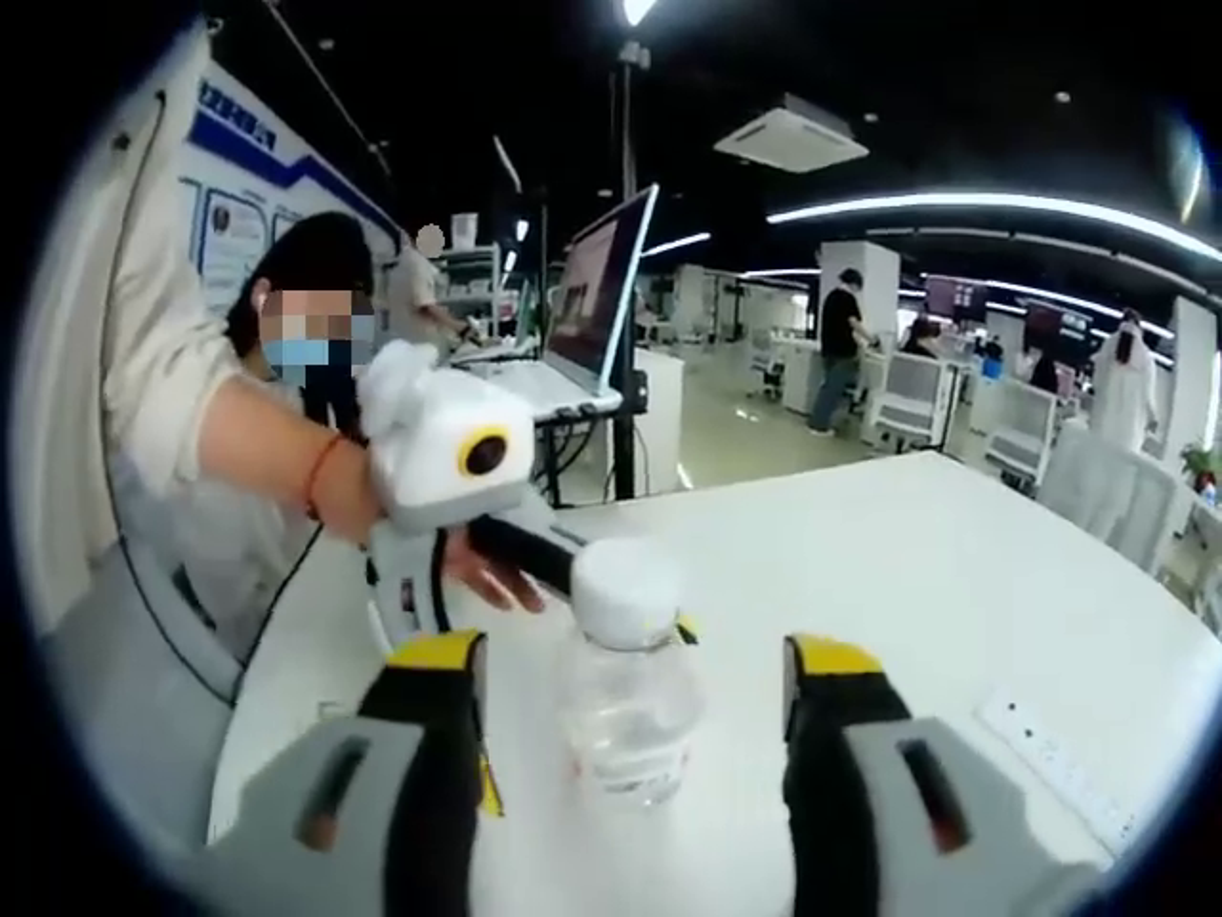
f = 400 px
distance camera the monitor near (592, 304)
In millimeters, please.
Approximately 478 millimeters.
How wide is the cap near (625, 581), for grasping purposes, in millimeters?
Approximately 30 millimeters.
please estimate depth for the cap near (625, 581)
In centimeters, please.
Approximately 10.6 centimeters.
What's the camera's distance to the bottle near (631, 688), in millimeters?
Approximately 111 millimeters.
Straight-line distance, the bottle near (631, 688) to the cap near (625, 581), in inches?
Approximately 1.5 inches.
